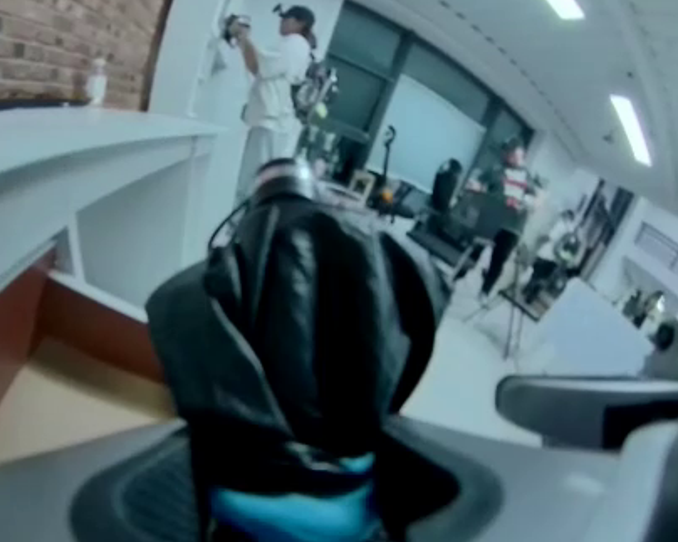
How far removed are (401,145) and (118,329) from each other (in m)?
3.56

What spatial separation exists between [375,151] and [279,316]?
3388 millimetres

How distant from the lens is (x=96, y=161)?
17.1cm

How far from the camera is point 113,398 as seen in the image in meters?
0.18

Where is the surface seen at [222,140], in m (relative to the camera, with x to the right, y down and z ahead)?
(-0.625, -0.756, 1.253)

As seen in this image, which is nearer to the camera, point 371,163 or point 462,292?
point 462,292

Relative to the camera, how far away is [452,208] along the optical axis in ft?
7.33

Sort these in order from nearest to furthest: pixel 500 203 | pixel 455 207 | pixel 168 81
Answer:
pixel 168 81 < pixel 500 203 < pixel 455 207

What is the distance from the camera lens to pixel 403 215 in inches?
105.26

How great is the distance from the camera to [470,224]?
2.08m

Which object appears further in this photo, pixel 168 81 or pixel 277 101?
pixel 277 101

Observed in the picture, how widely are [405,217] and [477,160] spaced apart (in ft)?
6.61

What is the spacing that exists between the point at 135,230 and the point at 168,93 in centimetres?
102.8

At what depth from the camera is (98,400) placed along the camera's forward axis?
0.17 m

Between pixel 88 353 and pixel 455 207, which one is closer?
pixel 88 353

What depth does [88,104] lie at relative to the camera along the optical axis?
1.751ft

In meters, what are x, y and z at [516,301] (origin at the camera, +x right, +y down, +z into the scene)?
(1.318, 0.199, 1.751)

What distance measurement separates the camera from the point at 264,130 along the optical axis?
1398 mm

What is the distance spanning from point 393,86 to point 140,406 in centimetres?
360.3

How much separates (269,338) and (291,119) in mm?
1711

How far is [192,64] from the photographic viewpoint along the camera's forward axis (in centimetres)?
100.5

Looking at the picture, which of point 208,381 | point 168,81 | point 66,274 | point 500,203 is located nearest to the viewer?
point 208,381

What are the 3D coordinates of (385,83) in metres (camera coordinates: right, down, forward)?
(0.624, -2.235, 2.732)
